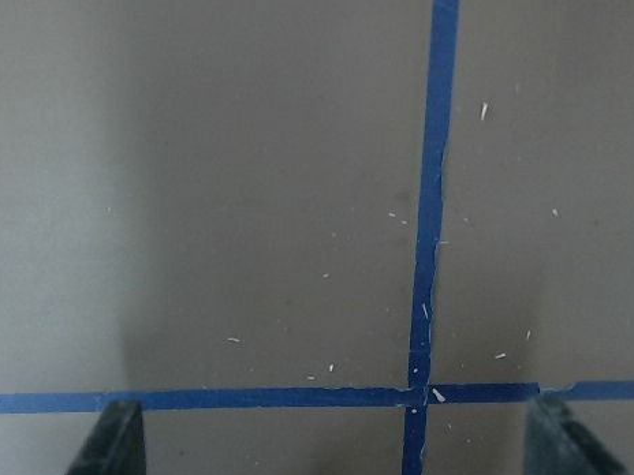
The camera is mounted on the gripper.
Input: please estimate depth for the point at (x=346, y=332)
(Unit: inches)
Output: approximately 10.8 in
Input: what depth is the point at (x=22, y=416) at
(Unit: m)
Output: approximately 0.277 m
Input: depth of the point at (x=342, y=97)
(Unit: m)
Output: approximately 0.245 m
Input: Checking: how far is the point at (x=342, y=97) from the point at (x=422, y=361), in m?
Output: approximately 0.119 m
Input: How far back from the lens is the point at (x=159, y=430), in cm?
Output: approximately 28.4 cm
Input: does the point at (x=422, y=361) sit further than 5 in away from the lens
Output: yes
